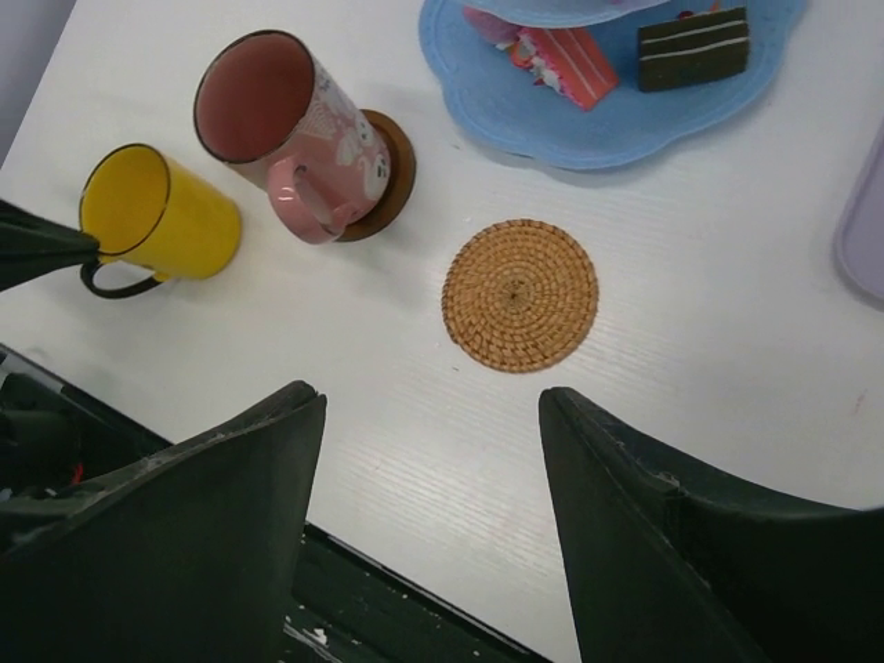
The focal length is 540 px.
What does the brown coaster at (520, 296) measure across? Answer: The brown coaster at (520, 296) measures 105 mm across.
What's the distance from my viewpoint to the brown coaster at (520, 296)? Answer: The brown coaster at (520, 296) lies at roughly 371 mm from the camera.
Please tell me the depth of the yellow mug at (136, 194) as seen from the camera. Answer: Along the camera's viewing axis, the yellow mug at (136, 194) is 419 mm out.
